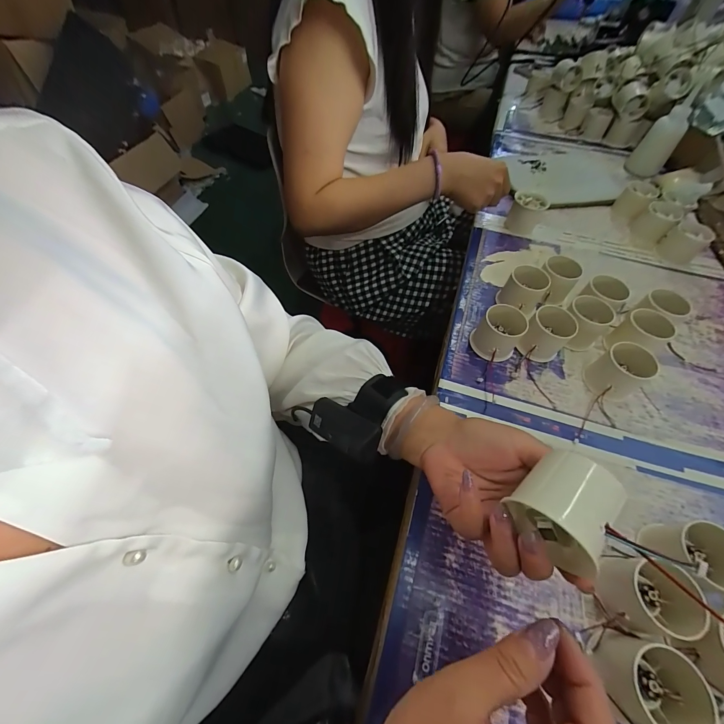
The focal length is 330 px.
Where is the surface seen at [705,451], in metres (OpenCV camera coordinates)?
(0.376, 0.097, 0.356)

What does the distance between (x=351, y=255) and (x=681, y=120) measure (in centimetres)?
67.4

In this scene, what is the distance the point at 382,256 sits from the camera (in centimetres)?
66.2

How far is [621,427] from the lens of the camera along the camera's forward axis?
14.67 inches

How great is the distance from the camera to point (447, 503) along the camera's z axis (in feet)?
0.829

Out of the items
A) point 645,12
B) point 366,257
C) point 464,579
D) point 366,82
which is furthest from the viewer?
point 645,12

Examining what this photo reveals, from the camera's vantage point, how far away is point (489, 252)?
0.542 meters

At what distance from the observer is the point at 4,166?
154 mm

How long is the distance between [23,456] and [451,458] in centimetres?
24.9

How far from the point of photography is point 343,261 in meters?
0.666

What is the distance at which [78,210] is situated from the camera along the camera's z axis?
0.175 metres

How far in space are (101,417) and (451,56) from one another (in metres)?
1.540

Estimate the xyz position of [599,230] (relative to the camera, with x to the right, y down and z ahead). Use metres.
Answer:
(0.425, -0.235, 0.583)

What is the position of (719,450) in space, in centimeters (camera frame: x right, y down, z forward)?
(38.9, 9.6, 35.5)

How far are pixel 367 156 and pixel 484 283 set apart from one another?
290mm

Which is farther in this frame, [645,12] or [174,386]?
[645,12]

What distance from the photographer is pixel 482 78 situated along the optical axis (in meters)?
1.222

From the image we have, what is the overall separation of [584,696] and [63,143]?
372 mm

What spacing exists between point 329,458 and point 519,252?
44.6 cm

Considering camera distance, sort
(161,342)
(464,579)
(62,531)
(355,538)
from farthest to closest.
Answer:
(355,538) > (464,579) > (161,342) > (62,531)

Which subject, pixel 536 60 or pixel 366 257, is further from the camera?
pixel 536 60

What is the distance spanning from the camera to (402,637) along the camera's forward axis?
26.5 cm

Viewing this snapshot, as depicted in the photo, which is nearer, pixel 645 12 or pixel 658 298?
pixel 658 298
